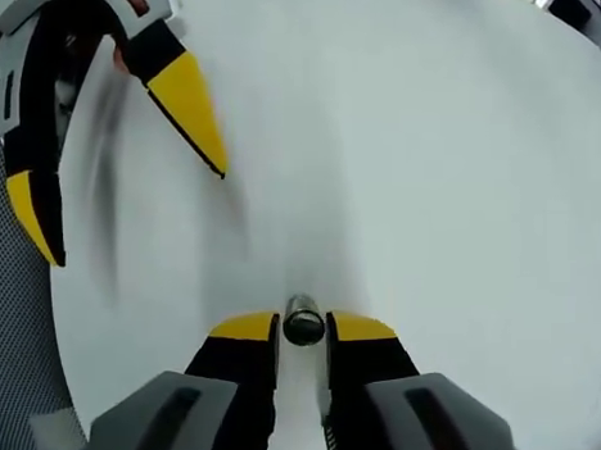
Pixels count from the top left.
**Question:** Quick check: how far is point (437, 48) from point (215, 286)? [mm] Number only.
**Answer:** 277

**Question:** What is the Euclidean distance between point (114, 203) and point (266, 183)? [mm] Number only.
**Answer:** 110

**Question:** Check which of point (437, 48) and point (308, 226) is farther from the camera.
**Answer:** point (437, 48)

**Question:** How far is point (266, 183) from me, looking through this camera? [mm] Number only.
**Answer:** 164

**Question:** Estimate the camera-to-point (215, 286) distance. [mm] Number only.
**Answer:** 151

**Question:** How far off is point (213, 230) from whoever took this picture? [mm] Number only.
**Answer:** 158

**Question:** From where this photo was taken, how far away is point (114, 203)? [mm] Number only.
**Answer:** 158

